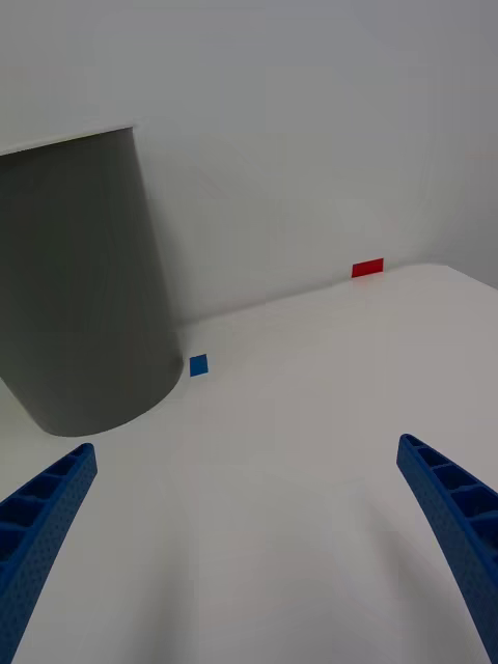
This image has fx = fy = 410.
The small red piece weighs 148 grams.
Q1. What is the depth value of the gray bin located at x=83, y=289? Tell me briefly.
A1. I'd say 29.4cm.

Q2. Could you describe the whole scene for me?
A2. A pale surface meets a plain light wall, with a large dark gray cylindrical object standing on the left. A small blue piece sits beside it and a small red piece is farther back near the wall. Two blue gripper fingers reach in from the lower left and right edges.

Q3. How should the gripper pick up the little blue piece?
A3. Pinch it gently by its sides.

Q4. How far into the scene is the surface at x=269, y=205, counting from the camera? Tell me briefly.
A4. Roughly 46.9cm.

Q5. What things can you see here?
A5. I can see a dark gray cylindrical object, a small blue piece, a small red piece and two blue gripper fingers.

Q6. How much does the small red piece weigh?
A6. The small red piece weighs 148 grams.

